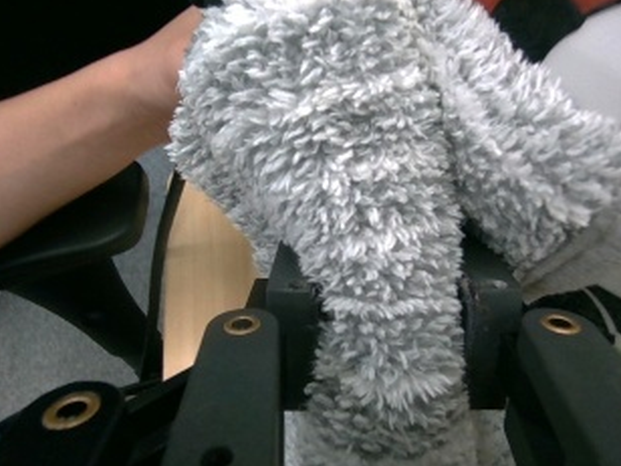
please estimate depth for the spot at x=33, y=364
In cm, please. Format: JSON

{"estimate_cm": 117.4}

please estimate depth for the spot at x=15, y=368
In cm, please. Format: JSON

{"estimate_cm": 118.5}

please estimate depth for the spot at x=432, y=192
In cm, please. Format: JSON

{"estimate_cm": 7.8}

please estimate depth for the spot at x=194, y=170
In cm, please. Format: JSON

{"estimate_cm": 9.4}

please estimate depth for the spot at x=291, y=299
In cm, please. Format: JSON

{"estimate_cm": 7.9}

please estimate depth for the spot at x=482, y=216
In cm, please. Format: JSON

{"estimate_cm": 8.2}

